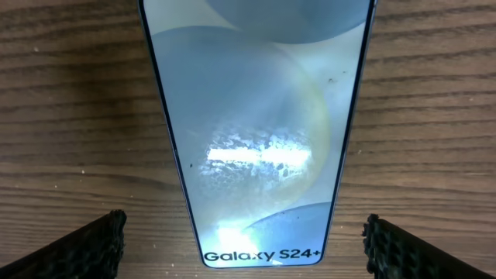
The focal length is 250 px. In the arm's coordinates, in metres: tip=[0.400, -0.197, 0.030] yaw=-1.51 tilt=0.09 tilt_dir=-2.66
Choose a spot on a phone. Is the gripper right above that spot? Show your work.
Phone: at (259, 59)
Spot straight below the gripper: (244, 180)
Offset right in the image ≈ 0.004 m
Offset up in the image ≈ 0.056 m
Image right, in the arm's axes = (cos(yaw), sin(yaw)) = (cos(-1.51), sin(-1.51)) = (0.061, -0.998)
Image up, in the arm's axes = (-sin(yaw), cos(yaw)) = (0.998, 0.061)
Move = offset right × image right + offset up × image up = 0.004 × (0.061, -0.998) + 0.056 × (0.998, 0.061) = (0.056, -0.001) m
Goal = tip + move = (0.400, -0.197) + (0.056, -0.001) = (0.456, -0.198) m
Distance to move = √(0.056² + (-0.001)²) = 0.056 m
Lined up (within 0.02 m)? 0.056 ≥ 0.02, so no
